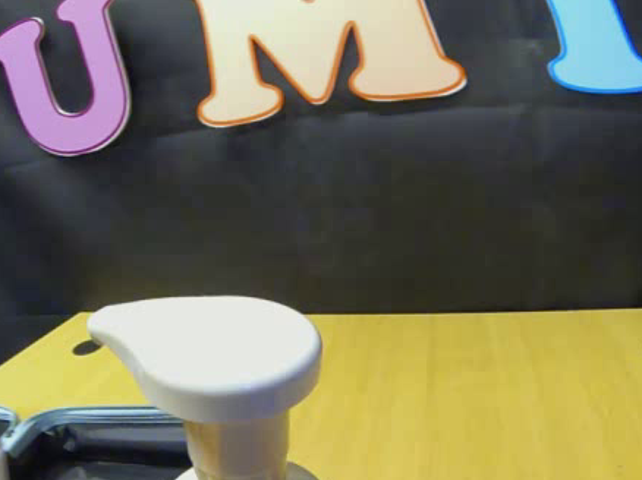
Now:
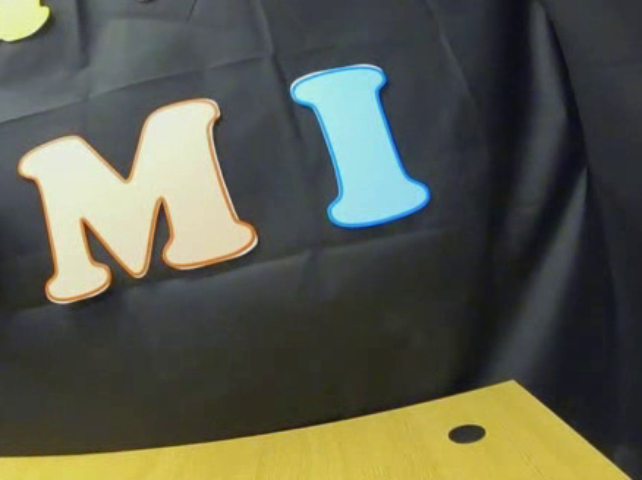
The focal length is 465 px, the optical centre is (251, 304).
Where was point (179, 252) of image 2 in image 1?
[370, 81]
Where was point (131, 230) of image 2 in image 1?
[312, 52]
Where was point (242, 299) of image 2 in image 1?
[439, 147]
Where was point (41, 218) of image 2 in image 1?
[199, 35]
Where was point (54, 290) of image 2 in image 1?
[210, 112]
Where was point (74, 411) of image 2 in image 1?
[213, 264]
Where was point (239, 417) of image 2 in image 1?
[412, 291]
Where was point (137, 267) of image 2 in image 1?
[316, 92]
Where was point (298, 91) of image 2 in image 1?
out of view
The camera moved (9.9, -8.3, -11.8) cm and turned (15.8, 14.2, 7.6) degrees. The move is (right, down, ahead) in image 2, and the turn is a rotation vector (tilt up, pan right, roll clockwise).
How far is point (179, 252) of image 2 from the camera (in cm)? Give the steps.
Match in image 1: (370, 81)
Lens distortion: too large to triangulate
Depth by eye ≈ 75.4 cm
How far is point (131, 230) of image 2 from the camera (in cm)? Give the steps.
Match in image 1: (312, 52)
Lens distortion: too large to triangulate
Depth by eye ≈ 75.1 cm
